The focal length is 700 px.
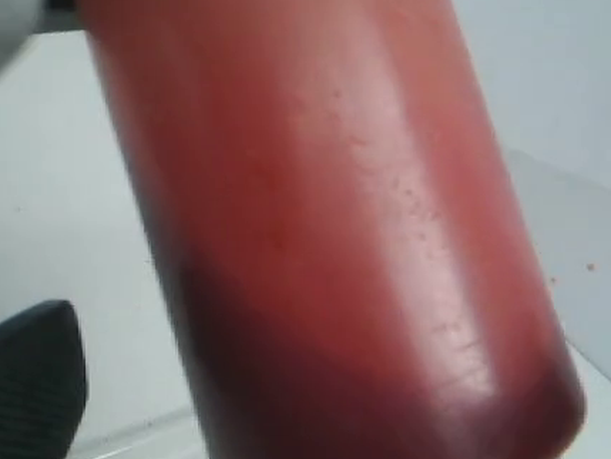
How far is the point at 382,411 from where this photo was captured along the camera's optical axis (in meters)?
0.088

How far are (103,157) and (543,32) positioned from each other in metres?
0.297

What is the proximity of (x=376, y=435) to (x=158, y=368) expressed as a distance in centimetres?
31.2

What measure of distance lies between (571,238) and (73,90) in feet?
1.222

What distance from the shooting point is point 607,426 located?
0.111 meters

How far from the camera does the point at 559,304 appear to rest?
0.485m

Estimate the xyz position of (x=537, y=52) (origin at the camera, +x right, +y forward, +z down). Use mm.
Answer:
(123, 360, -94)

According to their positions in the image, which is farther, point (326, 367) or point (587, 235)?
point (587, 235)

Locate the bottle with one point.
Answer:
(333,234)

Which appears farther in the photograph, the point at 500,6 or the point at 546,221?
the point at 546,221

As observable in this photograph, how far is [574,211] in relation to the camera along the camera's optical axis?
1.485ft

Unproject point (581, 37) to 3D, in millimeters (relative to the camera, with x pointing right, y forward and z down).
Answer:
(137, 337, -95)

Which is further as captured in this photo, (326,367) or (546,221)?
(546,221)

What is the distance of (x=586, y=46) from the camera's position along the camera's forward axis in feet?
1.103

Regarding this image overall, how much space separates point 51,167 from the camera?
0.469 meters

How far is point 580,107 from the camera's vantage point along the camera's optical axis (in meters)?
0.347

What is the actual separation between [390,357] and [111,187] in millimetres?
408

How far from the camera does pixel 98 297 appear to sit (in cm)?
41.2
